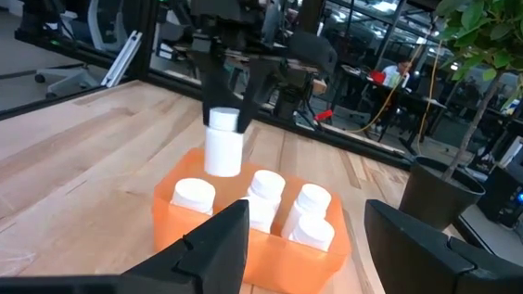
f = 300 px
Your fingertips get to the orange basket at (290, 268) if you move the hand 0.3 inches to the left, 5.1 inches down and 5.1 inches forward.
To center on the bottle at (224, 141), the arm must translate left.
Projected onto the approach axis, the distance from the fingertips to the bottle at (224, 141) comes to 7.9 inches.
